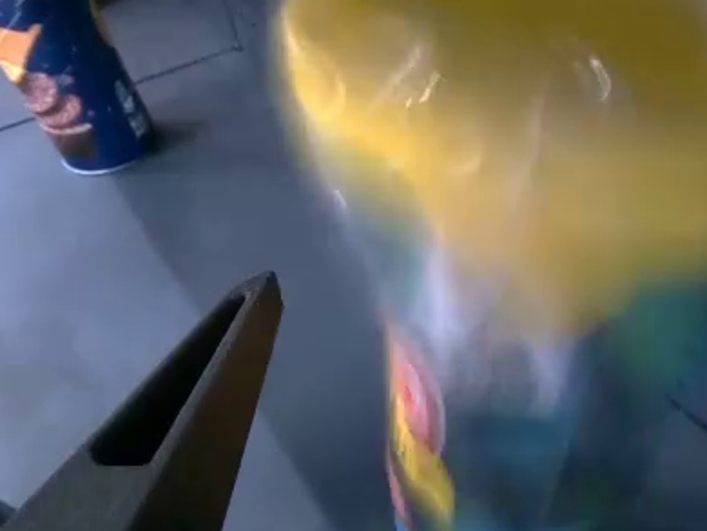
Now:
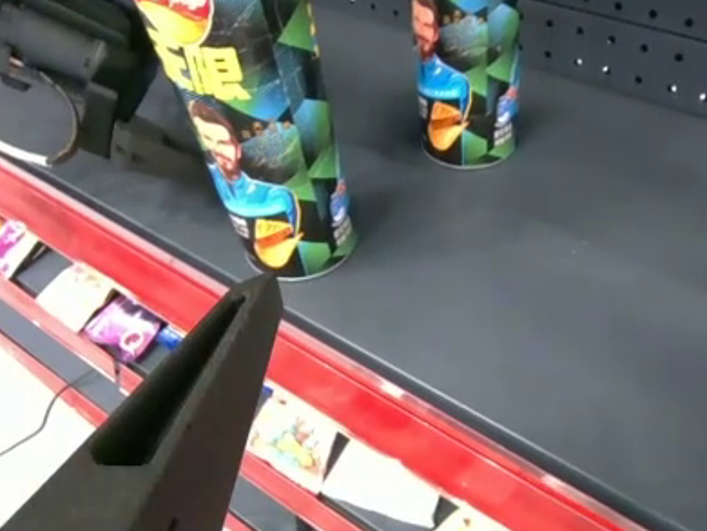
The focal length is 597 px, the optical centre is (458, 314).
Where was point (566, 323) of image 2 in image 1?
out of view
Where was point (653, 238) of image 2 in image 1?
out of view
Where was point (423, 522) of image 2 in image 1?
out of view
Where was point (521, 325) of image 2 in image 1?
out of view
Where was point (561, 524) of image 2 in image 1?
out of view
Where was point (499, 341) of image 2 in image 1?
out of view
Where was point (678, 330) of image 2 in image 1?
out of view
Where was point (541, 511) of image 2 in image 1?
out of view
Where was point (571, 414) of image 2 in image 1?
out of view
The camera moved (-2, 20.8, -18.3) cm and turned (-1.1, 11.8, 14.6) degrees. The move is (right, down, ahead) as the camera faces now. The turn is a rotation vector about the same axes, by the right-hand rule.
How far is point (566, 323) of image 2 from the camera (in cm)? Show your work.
Same point in image 1: out of view, so can't triangulate
Estimated depth ~ 31.0 cm
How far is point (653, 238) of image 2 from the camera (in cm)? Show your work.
Same point in image 1: out of view, so can't triangulate
Estimated depth ~ 34.9 cm
